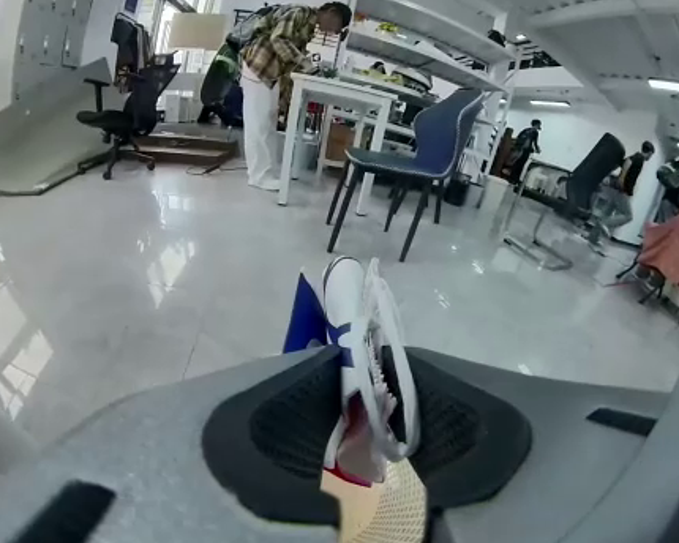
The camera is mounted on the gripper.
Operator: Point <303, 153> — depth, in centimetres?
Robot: about 233 centimetres
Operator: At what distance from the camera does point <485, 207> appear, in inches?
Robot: about 97 inches
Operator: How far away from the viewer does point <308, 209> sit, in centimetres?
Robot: about 144 centimetres
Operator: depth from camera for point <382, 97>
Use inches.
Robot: about 42 inches
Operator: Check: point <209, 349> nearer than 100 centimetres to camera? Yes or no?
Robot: yes
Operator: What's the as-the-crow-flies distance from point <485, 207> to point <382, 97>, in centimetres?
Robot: about 207 centimetres
